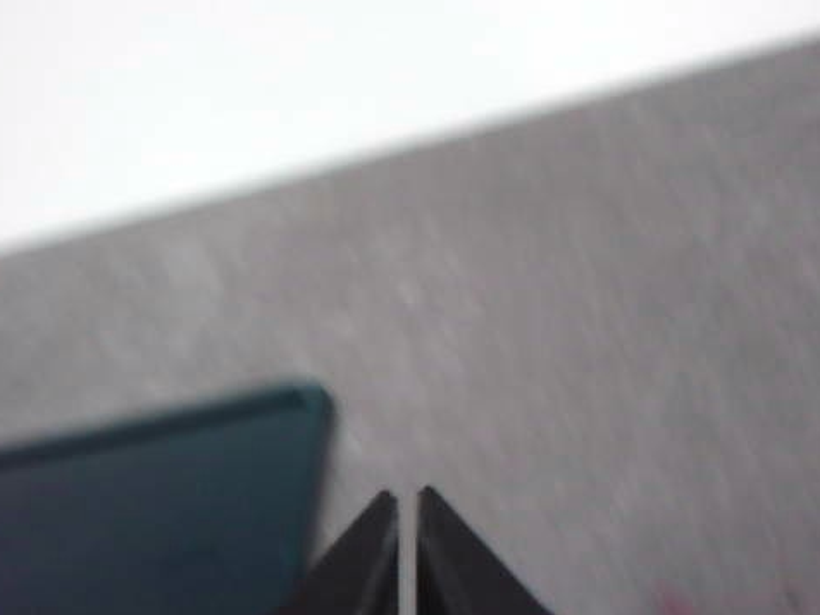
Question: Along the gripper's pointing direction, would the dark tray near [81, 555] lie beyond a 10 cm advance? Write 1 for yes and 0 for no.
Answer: 1

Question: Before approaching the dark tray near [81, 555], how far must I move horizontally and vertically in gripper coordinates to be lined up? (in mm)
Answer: In the gripper's own frame, pointing the fingers straight at the dark tray near [81, 555] calls for a shift of 147 mm left and 153 mm down.

